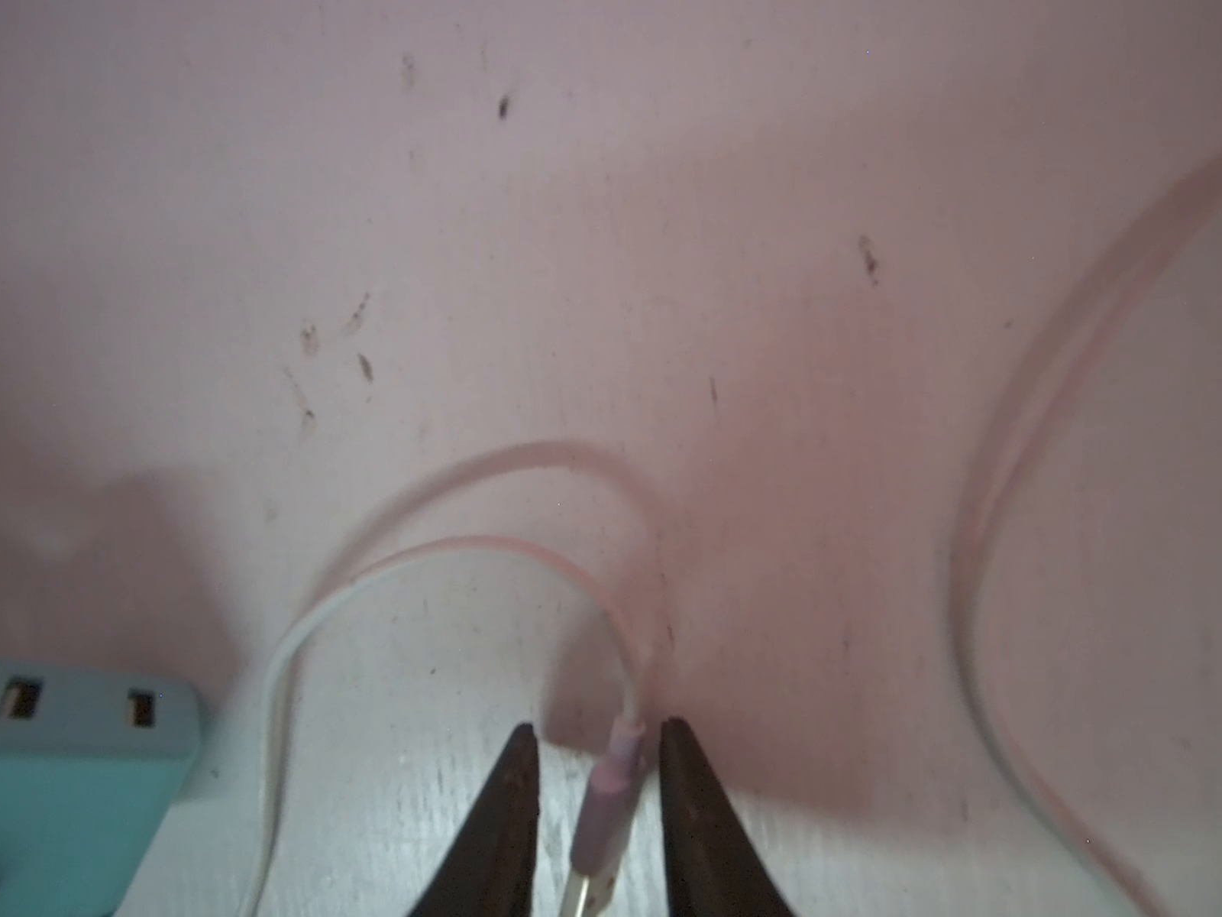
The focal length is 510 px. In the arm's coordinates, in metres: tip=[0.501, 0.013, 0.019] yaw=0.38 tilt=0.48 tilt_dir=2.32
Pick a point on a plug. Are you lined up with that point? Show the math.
Plug: at (612, 801)
Where the gripper would land: (611, 742)
Offset right in the picture ~ 0.001 m
Offset up in the picture ~ -0.008 m
Picture right, in the arm's axes = (cos(yaw), sin(yaw)) = (cos(0.38), sin(0.38)) = (0.929, 0.371)
Picture up, in the arm's axes = (-sin(yaw), cos(yaw)) = (-0.371, 0.929)
Move = offset right * picture right + offset up * picture up = 0.001 * (0.929, 0.371) + (-0.008) * (-0.371, 0.929) = (0.004, -0.007) m
New position = tip + move = (0.501, 0.013) + (0.004, -0.007) = (0.505, 0.006) m
Distance to move = sqrt(0.004**2 + (-0.007)**2) = 0.008 m
Lined up (within 0.02 m)? 0.008 < 0.02, so yes
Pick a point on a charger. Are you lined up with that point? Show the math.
Charger: at (40, 755)
Where the gripper would land: (611, 742)
Offset right in the picture ~ -0.101 m
Offset up in the picture ~ 0.000 m
Picture right, in the arm's axes = (cos(yaw), sin(yaw)) = (cos(0.38), sin(0.38)) = (0.929, 0.371)
Picture up, in the arm's axes = (-sin(yaw), cos(yaw)) = (-0.371, 0.929)
Move = offset right * picture right + offset up * picture up = -0.101 * (0.929, 0.371) + 0.000 * (-0.371, 0.929) = (-0.094, -0.037) m
New position = tip + move = (0.501, 0.013) + (-0.094, -0.037) = (0.407, -0.024) m
Distance to move = sqrt((-0.094)**2 + (-0.037)**2) = 0.101 m
Lined up (within 0.02 m)? 0.101 >= 0.02, so no
